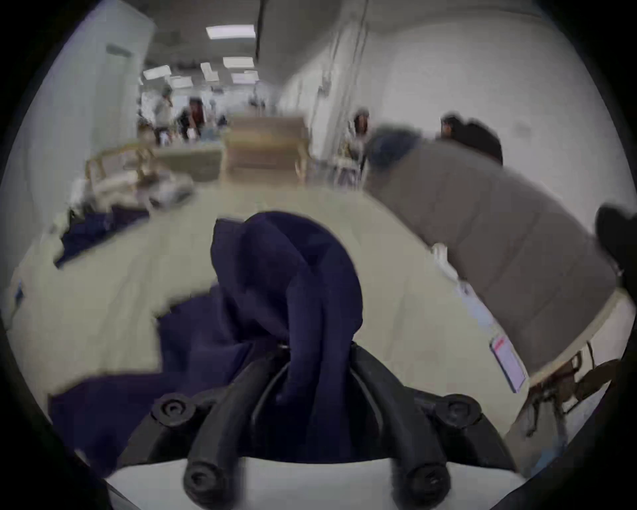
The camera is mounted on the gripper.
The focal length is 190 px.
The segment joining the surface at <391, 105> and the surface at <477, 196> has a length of 269 centimeters.
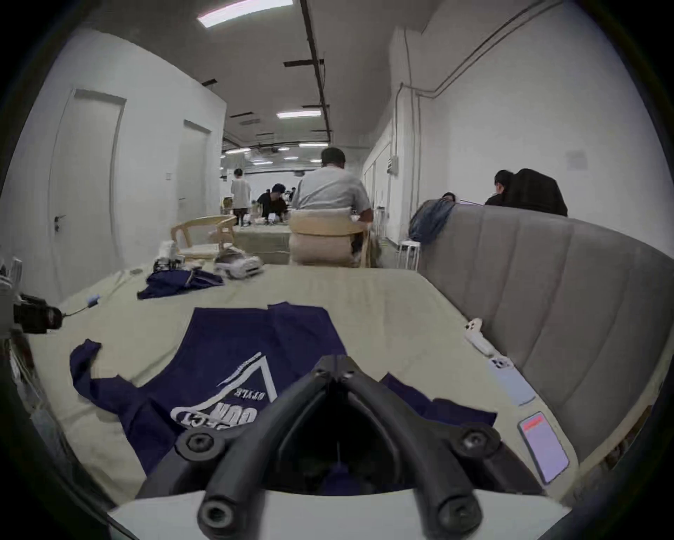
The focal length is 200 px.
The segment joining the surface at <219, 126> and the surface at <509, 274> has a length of 464 centimeters.
